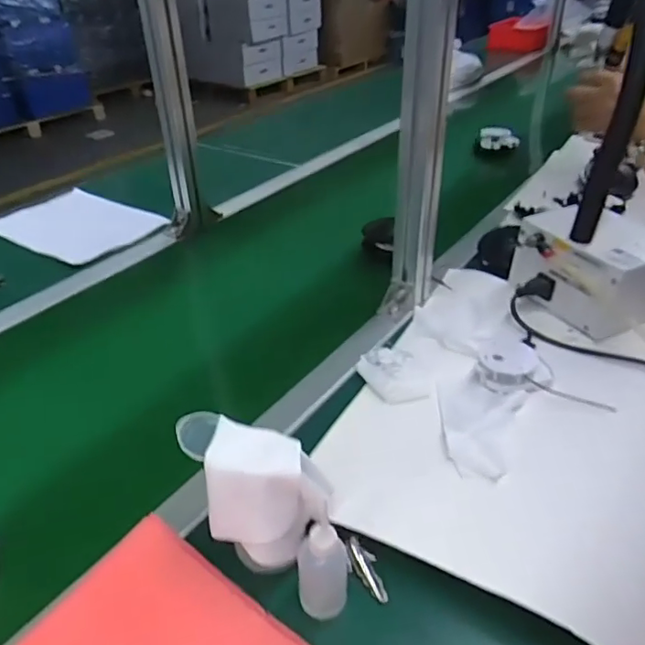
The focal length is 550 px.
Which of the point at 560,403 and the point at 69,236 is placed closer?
the point at 560,403

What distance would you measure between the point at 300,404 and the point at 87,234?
0.63 meters

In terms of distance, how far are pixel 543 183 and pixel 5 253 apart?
0.97m

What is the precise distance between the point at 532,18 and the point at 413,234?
1996mm

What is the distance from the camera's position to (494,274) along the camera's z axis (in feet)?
2.67

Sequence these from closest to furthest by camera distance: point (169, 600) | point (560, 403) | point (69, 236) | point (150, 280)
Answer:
point (169, 600) < point (560, 403) < point (150, 280) < point (69, 236)

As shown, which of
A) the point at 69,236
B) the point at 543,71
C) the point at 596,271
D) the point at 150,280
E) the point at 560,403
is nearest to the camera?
the point at 560,403

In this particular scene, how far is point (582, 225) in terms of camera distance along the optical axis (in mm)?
686

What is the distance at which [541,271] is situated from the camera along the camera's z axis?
29.08 inches

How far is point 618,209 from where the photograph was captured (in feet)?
3.11

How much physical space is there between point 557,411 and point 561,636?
233 millimetres

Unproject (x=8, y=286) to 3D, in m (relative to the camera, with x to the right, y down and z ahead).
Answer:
(-0.488, -0.055, 0.845)

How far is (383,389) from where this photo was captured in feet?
2.02

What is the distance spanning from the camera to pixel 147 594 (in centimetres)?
43.8

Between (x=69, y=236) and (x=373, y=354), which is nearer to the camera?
(x=373, y=354)

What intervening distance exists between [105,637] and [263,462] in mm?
177

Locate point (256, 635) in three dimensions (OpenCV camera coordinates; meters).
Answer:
(-0.049, 0.231, 0.413)

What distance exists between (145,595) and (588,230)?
613 millimetres

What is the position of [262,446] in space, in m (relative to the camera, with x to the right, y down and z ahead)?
(-0.046, 0.093, 0.418)

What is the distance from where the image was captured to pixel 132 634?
0.42m

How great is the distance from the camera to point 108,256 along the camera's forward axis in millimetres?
901

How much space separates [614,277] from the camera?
64.9 cm

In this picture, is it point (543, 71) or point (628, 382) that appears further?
point (543, 71)
